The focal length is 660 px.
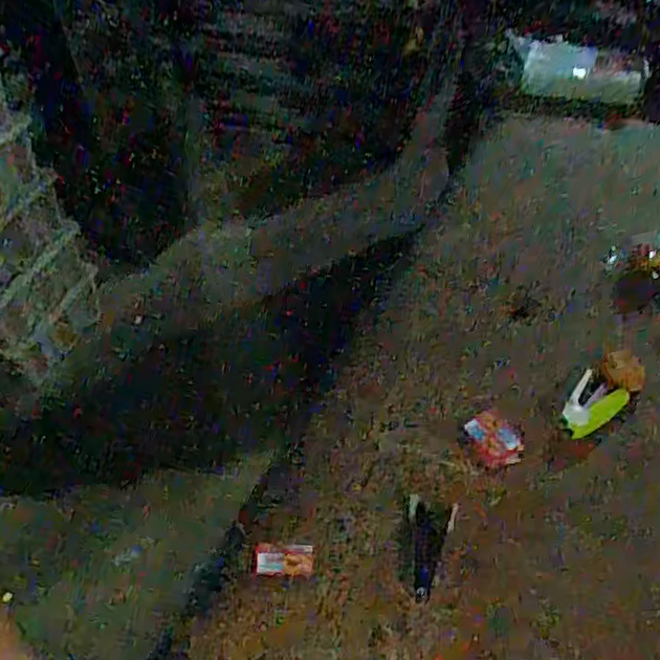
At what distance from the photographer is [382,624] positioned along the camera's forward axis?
0.510 m

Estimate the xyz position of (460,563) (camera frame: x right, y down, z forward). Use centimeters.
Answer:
(10.4, 18.5, 52.2)

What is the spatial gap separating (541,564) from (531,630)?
48 millimetres

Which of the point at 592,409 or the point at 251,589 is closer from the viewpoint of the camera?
the point at 592,409

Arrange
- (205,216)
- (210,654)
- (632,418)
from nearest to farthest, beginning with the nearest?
(205,216), (632,418), (210,654)

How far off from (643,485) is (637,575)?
0.069 metres

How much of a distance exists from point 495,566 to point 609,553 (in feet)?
0.278

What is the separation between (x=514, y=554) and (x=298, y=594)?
17.4 centimetres

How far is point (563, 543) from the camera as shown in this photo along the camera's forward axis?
50.3 cm

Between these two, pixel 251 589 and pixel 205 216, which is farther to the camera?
pixel 251 589

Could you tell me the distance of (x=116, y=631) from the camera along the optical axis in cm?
49.1

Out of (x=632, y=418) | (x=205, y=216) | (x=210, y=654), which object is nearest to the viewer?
(x=205, y=216)

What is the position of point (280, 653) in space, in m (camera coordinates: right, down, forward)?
(-0.038, 0.246, 0.500)

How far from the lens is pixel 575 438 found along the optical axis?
1.593ft

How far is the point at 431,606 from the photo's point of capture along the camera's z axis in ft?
1.679

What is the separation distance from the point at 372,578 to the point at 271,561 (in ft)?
0.271

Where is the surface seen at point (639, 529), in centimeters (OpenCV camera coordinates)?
(22.6, 14.6, 48.0)

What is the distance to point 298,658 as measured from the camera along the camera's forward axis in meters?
0.499

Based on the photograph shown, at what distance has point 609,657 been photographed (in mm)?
473

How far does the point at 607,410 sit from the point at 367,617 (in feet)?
0.794

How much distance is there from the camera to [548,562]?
1.647ft

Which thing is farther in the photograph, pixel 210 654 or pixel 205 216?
pixel 210 654

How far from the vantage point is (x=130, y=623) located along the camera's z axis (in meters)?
0.496
